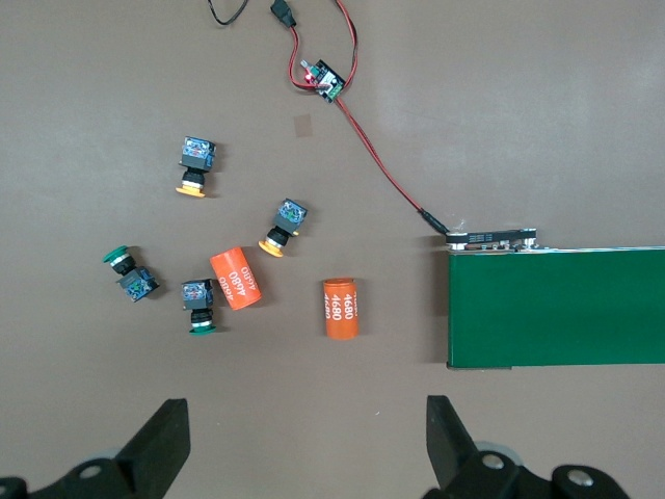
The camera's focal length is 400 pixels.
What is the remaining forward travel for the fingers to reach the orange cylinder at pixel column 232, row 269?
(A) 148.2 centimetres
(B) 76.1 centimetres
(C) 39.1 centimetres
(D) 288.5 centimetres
(C)
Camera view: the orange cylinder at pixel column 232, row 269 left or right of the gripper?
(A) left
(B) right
(A)
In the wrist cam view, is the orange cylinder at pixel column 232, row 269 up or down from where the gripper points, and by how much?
0.6 centimetres up
